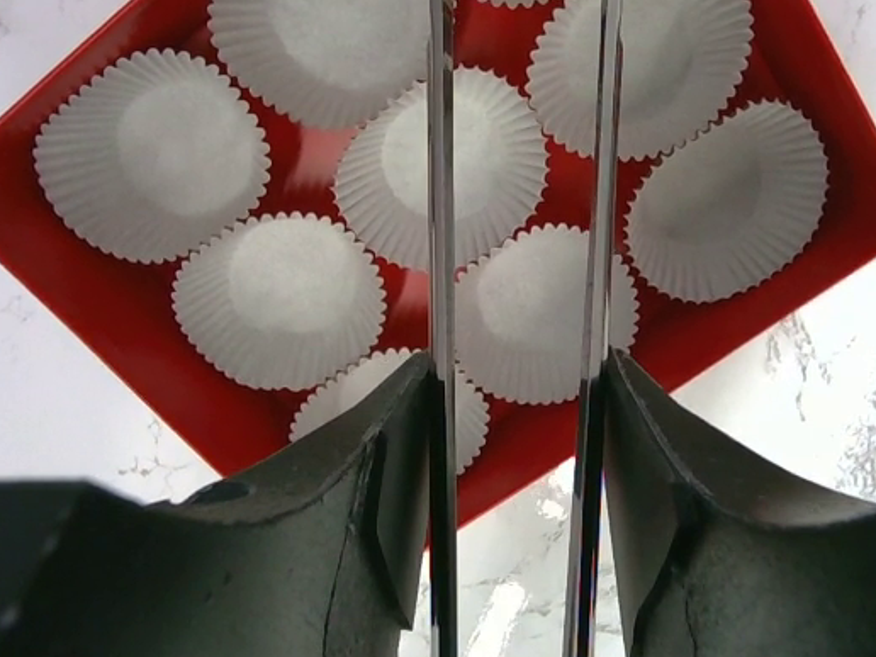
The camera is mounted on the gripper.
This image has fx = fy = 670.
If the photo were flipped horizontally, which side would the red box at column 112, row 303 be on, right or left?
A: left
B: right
B
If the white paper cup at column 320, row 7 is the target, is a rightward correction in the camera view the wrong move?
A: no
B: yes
B
